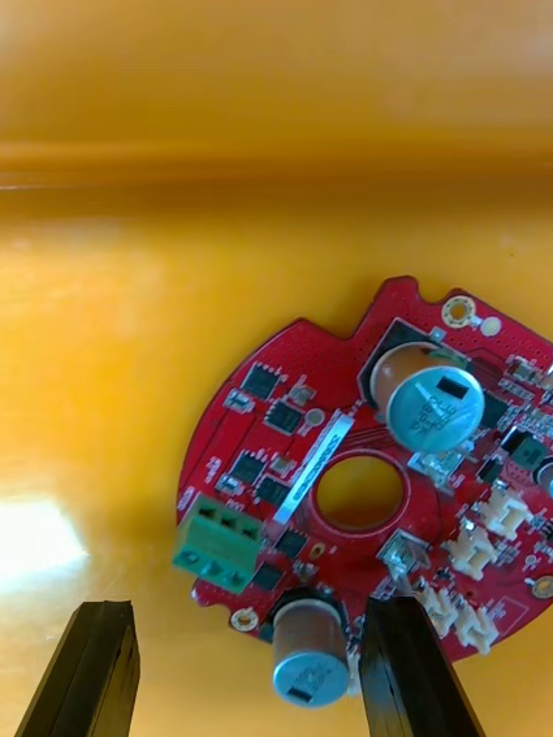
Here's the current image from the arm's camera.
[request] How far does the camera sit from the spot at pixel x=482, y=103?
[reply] The depth is 3.6 in.
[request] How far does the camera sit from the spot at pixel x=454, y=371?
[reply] The depth is 3.6 in.
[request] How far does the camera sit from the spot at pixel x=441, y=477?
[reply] The depth is 4.4 in.
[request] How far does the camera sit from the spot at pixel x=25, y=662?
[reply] The depth is 4.9 in.
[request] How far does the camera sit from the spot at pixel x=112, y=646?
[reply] The depth is 3.6 in.
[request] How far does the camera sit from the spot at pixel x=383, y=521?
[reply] The depth is 4.5 in.
